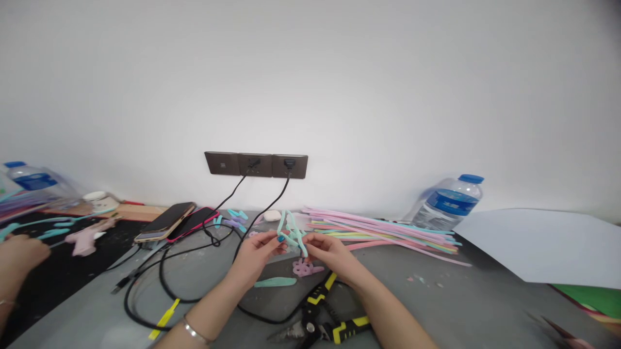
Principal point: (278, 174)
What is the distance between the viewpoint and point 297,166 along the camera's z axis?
369 millimetres

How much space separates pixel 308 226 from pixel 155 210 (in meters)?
0.528

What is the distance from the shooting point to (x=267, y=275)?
1.018ft

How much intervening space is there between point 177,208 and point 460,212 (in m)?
0.733

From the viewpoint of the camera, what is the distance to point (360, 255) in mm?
339

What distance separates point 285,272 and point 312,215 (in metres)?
0.188

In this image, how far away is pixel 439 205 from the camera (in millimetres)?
351

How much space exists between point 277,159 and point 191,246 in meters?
0.358

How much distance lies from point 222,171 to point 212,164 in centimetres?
3.5

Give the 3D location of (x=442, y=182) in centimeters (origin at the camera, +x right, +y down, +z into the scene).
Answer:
(39.1, 2.4, 36.0)

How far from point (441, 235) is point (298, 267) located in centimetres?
32.9

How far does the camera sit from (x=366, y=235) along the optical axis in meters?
0.365

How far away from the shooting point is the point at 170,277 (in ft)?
1.009

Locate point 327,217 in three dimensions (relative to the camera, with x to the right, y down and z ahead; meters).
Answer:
(0.134, 0.154, 0.410)

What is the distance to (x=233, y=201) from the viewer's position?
0.494 metres

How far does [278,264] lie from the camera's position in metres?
0.326

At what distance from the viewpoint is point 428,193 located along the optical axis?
380mm

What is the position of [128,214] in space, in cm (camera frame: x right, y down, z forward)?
(-49.8, 17.4, 50.4)
